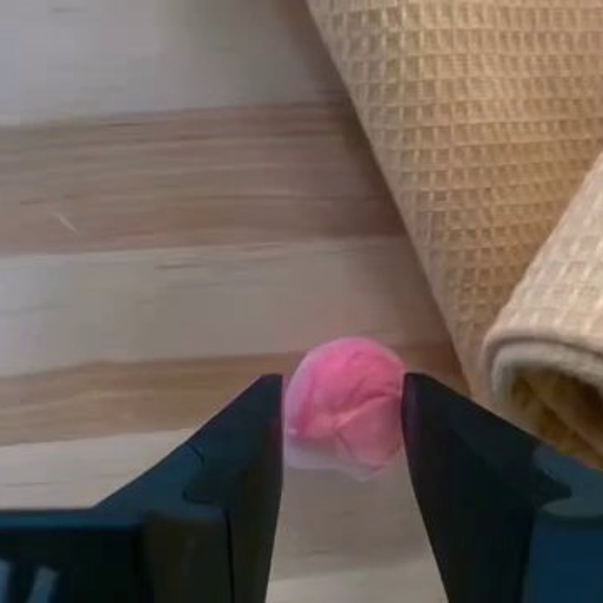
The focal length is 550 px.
The side of the gripper that the tan cloth located at x=595, y=128 is on is the right.
The gripper's remaining advance to be level with the tan cloth located at x=595, y=128 is 3.3cm.
To bring the jaws onto the tan cloth located at x=595, y=128 vertically in the wrist view, the gripper should travel 5.0cm up.
